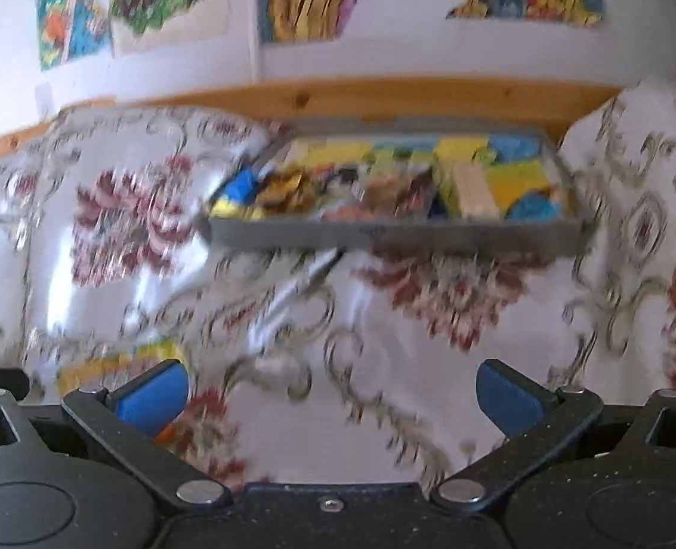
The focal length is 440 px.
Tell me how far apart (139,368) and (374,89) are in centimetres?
45.1

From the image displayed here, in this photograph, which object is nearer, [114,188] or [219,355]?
[219,355]

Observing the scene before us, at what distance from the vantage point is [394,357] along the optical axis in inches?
12.78

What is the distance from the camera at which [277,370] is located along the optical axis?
0.320 m

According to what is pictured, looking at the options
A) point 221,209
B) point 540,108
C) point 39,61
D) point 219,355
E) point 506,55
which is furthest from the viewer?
point 39,61

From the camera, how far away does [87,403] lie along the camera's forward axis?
0.077 metres

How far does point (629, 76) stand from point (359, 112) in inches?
16.32

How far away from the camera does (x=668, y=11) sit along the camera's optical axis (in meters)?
0.437

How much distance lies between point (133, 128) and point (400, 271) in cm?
39.0

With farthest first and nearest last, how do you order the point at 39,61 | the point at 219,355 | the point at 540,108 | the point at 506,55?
the point at 39,61, the point at 506,55, the point at 540,108, the point at 219,355

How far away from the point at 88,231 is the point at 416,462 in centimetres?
38.9

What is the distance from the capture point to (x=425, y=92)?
54.6 cm

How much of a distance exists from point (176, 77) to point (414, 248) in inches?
22.16

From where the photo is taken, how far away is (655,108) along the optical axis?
34.7cm

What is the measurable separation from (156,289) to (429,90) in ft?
1.359

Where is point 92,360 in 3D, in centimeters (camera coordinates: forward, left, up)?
(33.0, 20.5, -7.4)

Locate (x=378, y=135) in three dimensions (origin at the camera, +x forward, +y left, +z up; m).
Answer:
(0.589, -0.056, 0.190)

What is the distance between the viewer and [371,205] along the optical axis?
1.369ft

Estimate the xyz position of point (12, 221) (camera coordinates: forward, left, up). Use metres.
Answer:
(0.427, 0.388, 0.059)

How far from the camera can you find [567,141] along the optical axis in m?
0.444

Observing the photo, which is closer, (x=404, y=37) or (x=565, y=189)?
(x=565, y=189)

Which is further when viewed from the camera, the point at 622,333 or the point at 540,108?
the point at 540,108

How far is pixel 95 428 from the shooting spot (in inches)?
2.68
